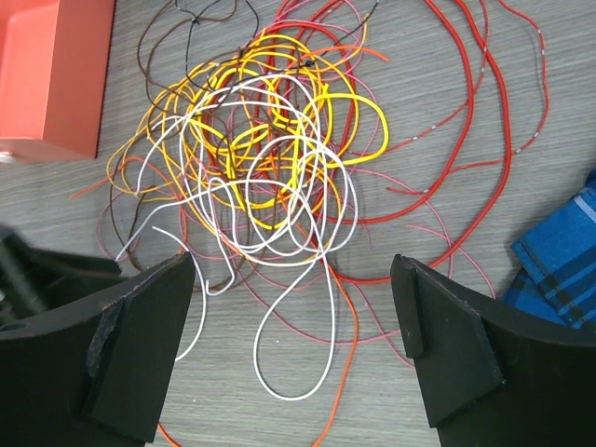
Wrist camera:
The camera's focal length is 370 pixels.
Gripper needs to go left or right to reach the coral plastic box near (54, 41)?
left

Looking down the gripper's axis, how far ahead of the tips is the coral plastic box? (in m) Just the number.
0.258

